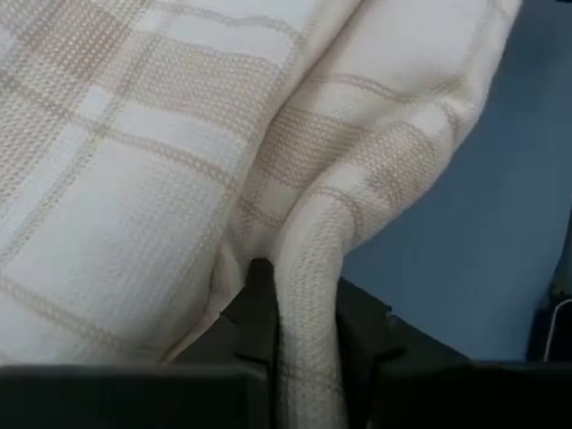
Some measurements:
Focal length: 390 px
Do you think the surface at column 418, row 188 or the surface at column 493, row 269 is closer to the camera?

surface at column 418, row 188

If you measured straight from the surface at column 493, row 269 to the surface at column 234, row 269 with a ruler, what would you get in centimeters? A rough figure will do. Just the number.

12

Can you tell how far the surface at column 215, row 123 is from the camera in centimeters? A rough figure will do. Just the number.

10

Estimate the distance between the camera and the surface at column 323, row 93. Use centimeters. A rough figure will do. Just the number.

11

